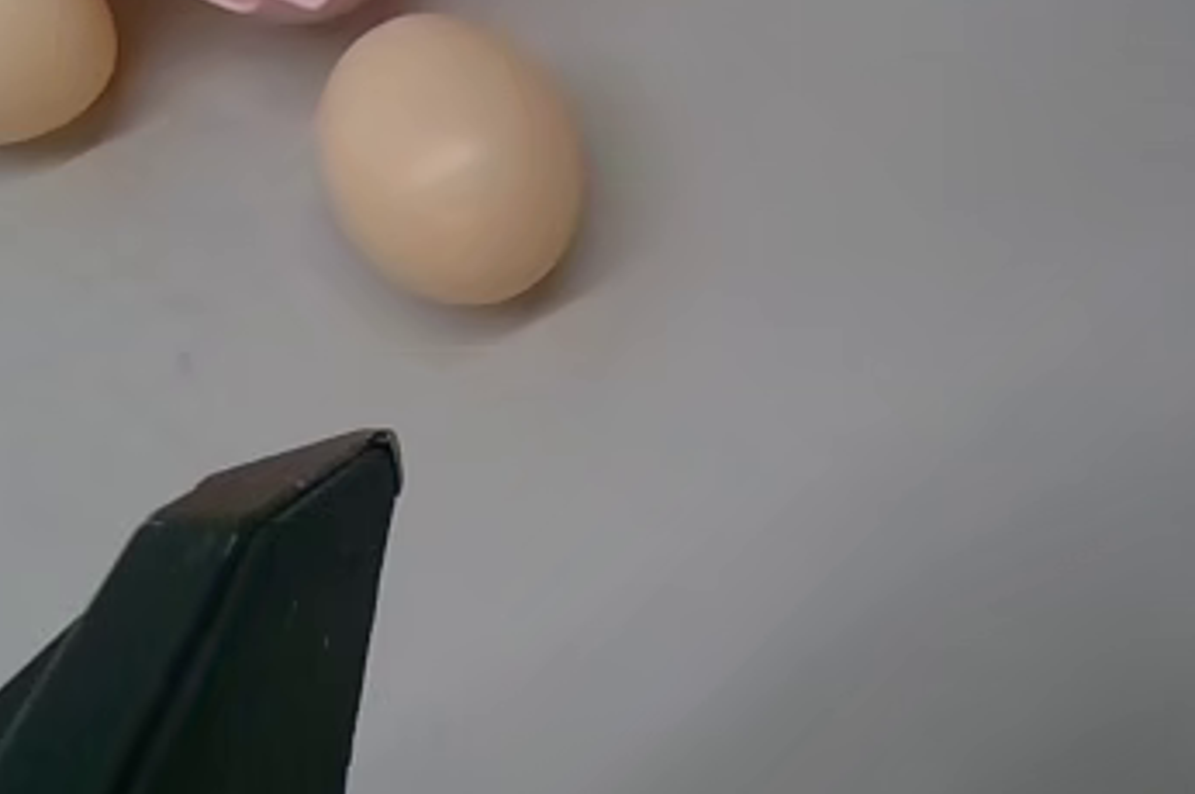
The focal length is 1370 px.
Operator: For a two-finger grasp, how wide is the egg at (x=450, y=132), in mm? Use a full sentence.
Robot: The width across the egg at (x=450, y=132) works out to 44 millimeters.
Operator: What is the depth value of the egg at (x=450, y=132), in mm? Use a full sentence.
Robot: The egg at (x=450, y=132) appears at a camera distance of 197 millimeters.
